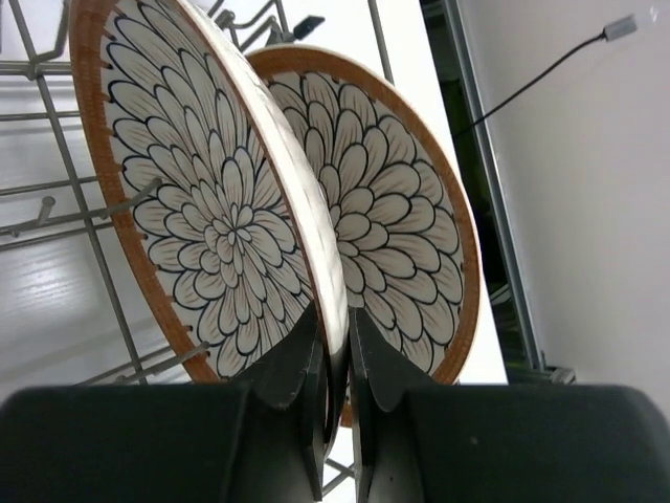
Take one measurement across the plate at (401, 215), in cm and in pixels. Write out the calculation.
Actual size: about 15.2 cm
Opposite edges: (326, 51), (458, 372)
Apparent size = sqrt((458 - 326)^2 + (372 - 51)^2) = 347 px
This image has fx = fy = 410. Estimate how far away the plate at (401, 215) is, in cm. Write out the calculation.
Distance = focal length * actual size / apparent size = 410 * 15.2 / 347 = 18.0 cm
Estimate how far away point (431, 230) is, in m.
0.19
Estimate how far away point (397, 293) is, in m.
0.21
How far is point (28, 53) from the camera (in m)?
0.24
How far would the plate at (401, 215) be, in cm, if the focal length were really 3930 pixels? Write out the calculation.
Distance = focal length * actual size / apparent size = 3930 * 15.2 / 347 = 172.1 cm
